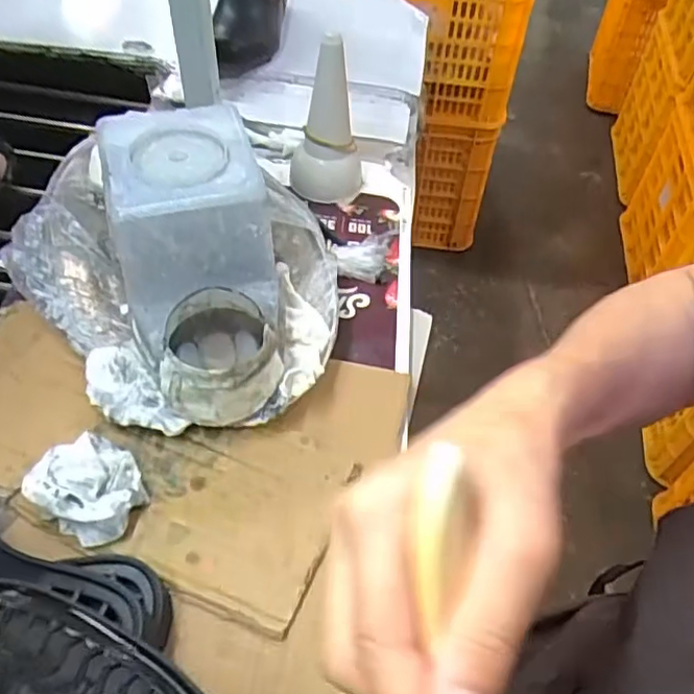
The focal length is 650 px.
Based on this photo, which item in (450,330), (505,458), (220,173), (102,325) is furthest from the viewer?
(450,330)

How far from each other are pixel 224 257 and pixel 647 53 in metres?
1.82

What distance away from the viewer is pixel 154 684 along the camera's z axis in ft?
0.85

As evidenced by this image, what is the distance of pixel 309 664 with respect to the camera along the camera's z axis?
1.176 ft

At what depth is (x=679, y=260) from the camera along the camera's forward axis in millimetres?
1386

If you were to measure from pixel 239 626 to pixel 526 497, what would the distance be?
23.5 cm

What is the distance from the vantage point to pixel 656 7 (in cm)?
170.4

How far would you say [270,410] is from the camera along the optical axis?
17.05 inches

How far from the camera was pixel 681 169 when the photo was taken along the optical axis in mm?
1422

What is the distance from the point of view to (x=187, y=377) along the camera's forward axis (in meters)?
0.41

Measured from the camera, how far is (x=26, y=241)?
50.1 cm

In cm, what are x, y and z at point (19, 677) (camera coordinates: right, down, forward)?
(-12.0, 12.2, 24.4)

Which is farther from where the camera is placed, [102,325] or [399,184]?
[399,184]

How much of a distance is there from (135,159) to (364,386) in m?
0.22

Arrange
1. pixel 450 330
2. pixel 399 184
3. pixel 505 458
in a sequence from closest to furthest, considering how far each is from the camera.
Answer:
pixel 505 458 < pixel 399 184 < pixel 450 330

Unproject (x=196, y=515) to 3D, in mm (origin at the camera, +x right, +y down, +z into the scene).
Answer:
(-93, 104, 406)

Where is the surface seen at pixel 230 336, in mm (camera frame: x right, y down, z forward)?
(-81, -7, 456)

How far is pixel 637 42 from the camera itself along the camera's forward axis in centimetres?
185.9

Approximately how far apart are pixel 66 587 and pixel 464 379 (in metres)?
1.25

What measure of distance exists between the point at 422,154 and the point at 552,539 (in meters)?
1.37

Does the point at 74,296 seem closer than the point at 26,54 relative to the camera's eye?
Yes

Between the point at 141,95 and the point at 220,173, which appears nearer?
the point at 220,173

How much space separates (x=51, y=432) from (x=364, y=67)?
25.47 inches
